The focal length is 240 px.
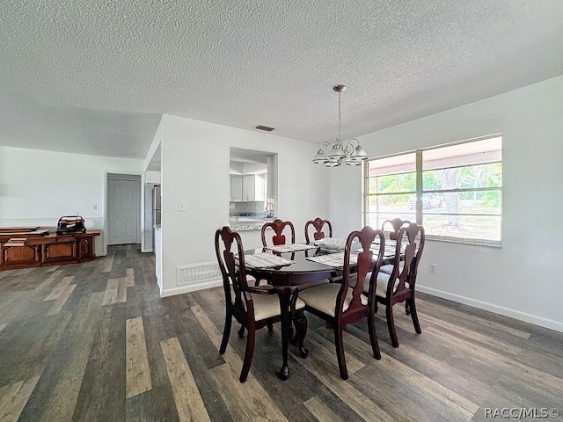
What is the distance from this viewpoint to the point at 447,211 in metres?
3.23

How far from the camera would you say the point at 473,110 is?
2916mm

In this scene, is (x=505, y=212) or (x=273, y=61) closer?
(x=273, y=61)

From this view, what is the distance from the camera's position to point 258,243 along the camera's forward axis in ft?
13.7

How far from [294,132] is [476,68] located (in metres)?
2.45

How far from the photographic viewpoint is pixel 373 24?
1.64m

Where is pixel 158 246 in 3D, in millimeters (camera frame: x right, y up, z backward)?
(-1877, -545, -3680)

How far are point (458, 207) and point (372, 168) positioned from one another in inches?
58.3

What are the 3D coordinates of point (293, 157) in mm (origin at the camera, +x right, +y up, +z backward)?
(222, 996, -4500)

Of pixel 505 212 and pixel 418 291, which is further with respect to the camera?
pixel 418 291

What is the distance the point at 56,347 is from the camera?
2053mm

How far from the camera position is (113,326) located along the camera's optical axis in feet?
7.91

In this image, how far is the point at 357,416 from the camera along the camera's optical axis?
4.50 ft

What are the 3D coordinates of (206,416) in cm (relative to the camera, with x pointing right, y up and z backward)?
(-43, -117, -138)

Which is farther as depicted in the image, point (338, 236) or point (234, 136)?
point (338, 236)

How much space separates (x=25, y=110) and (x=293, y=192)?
153 inches

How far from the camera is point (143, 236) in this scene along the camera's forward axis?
6254 mm

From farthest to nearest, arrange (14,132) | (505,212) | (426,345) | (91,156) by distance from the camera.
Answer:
(91,156) > (14,132) > (505,212) > (426,345)

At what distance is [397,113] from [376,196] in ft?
4.53

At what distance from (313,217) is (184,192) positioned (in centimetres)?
244

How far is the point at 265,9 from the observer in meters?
1.52

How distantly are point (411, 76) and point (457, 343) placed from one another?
248 cm

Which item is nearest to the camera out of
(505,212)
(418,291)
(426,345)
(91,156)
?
(426,345)
